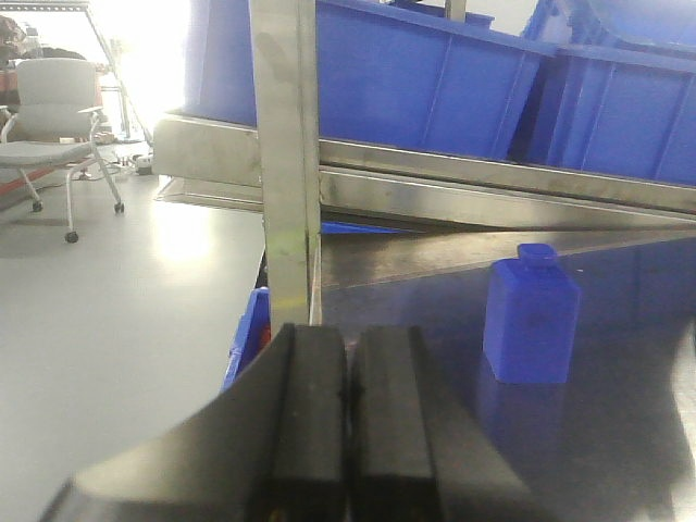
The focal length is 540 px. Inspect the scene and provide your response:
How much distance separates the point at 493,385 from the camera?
0.341m

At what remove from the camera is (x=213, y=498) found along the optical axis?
0.195 feet

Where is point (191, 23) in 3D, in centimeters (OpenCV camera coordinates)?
(-16.4, -24.3, 61.9)

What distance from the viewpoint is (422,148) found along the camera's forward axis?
70.3 cm

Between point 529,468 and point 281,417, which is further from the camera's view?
point 529,468

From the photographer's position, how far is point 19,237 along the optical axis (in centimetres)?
258.1

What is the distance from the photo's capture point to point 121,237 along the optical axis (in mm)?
2557

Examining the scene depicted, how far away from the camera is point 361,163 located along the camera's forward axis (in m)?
0.623

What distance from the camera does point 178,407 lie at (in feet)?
4.711

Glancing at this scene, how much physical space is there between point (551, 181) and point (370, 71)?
0.256m

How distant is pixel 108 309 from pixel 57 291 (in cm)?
27.6

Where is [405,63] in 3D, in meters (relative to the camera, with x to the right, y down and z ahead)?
(0.085, -0.212, 0.663)

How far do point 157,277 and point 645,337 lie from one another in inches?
78.65

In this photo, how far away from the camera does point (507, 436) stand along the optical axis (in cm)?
29.8

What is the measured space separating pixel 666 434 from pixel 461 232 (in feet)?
1.131

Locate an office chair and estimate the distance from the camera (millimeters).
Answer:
(54, 98), 2711 millimeters

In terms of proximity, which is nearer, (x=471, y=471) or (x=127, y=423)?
(x=471, y=471)

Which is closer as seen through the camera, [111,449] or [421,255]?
[421,255]
